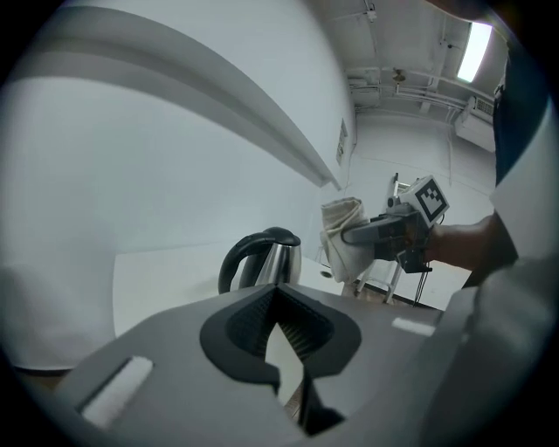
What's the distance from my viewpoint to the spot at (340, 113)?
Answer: 1080 millimeters
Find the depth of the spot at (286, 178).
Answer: 932 millimeters
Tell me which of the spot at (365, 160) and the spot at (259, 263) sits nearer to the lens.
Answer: the spot at (259, 263)
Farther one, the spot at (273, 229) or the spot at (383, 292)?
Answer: the spot at (383, 292)
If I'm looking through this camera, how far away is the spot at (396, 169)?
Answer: 1515 millimeters
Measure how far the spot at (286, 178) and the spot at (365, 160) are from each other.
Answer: 1700 millimeters
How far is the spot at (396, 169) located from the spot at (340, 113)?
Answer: 1275 millimeters
